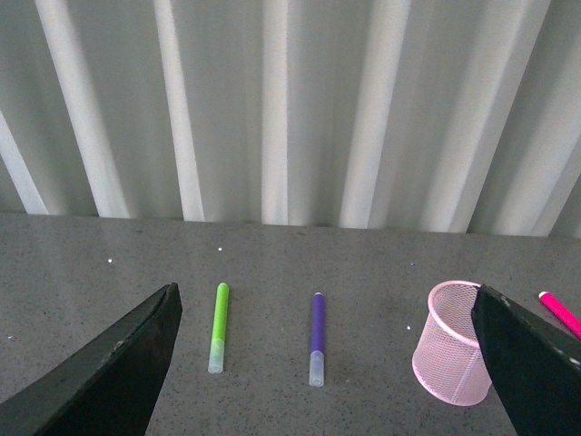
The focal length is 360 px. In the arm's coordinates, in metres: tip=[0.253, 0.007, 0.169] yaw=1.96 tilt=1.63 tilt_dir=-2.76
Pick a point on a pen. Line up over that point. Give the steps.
Pen: at (318, 338)
Where the gripper would land: below the image
Offset right in the image ≈ 0.032 m
Offset up in the image ≈ 0.245 m
Image right, in the arm's axes = (cos(yaw), sin(yaw)) = (cos(1.96), sin(1.96)) = (-0.379, 0.925)
Image up, in the arm's axes = (-sin(yaw), cos(yaw)) = (-0.925, -0.379)
Move = offset right * image right + offset up * image up = 0.032 * (-0.379, 0.925) + 0.245 * (-0.925, -0.379) = (-0.239, -0.063) m
Goal = tip + move = (0.253, 0.007) + (-0.239, -0.063) = (0.014, -0.056) m
Length of the move = sqrt((-0.239)^2 + (-0.063)^2) = 0.247 m
Lined up before moving (within 0.02 m)? 0.247 >= 0.02, so no
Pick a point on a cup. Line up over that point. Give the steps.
Cup: at (447, 345)
Where the gripper would land: below the image
Offset right in the image ≈ 0.147 m
Offset up in the image ≈ 0.174 m
Image right, in the arm's axes = (cos(yaw), sin(yaw)) = (cos(1.96), sin(1.96)) = (-0.379, 0.925)
Image up, in the arm's axes = (-sin(yaw), cos(yaw)) = (-0.925, -0.379)
Move = offset right * image right + offset up * image up = 0.147 * (-0.379, 0.925) + 0.174 * (-0.925, -0.379) = (-0.217, 0.070) m
Goal = tip + move = (0.253, 0.007) + (-0.217, 0.070) = (0.036, 0.077) m
Length of the move = sqrt((-0.217)^2 + 0.070^2) = 0.228 m
Lined up before moving (within 0.02 m)? 0.228 >= 0.02, so no
